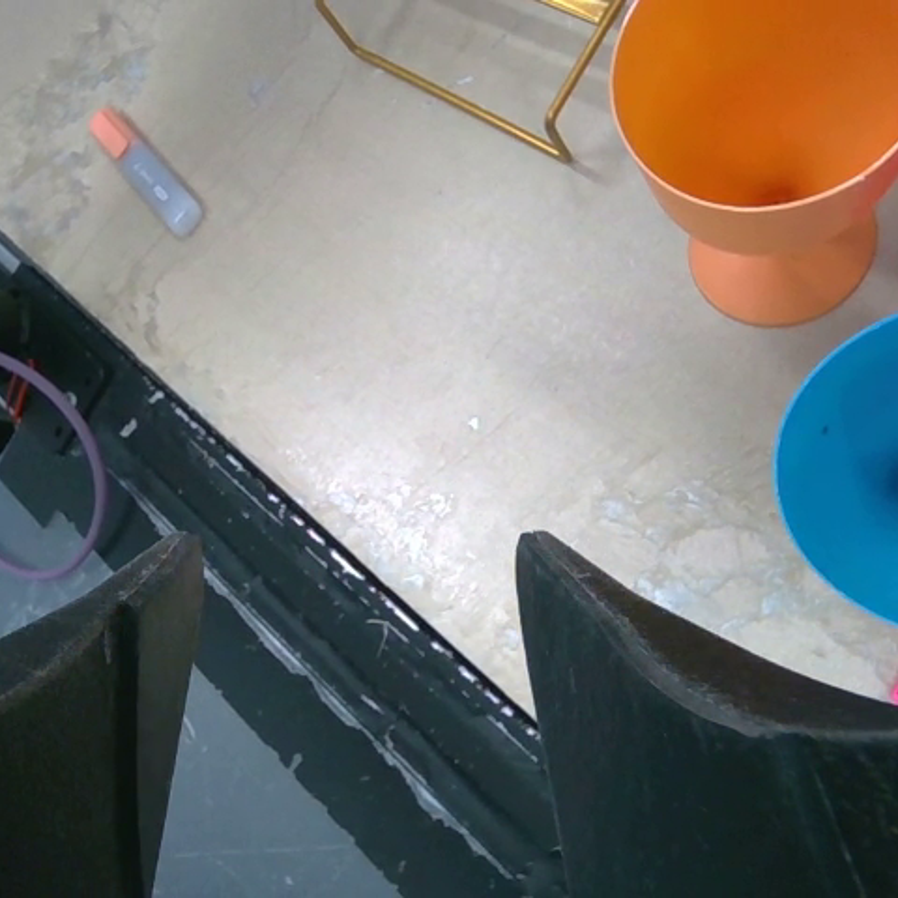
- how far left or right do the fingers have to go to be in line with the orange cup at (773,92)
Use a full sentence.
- Measured left/right from the fingertips, the orange cup at (773,92) sits 138mm right.
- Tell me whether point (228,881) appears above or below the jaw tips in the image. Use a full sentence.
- Point (228,881) appears below the jaw tips in the image.
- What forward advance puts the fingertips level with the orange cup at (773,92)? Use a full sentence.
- Only counting the approach direction, the orange cup at (773,92) is forward of the fingertip plane by 184mm.
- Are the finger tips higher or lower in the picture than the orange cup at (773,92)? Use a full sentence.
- In the picture, the finger tips appear lower than the orange cup at (773,92).
